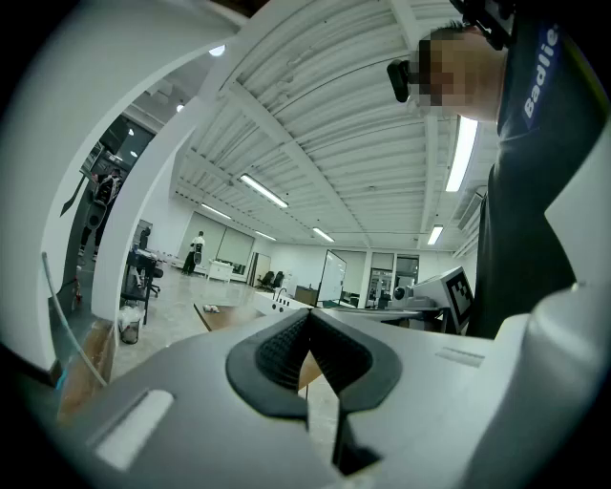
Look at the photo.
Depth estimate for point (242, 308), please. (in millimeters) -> 1232 millimeters.
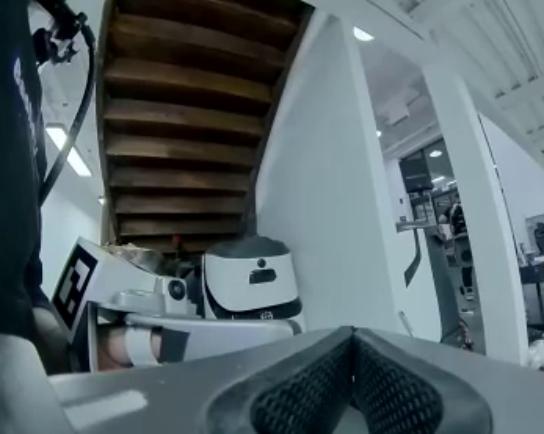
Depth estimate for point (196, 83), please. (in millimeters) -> 1532 millimeters.
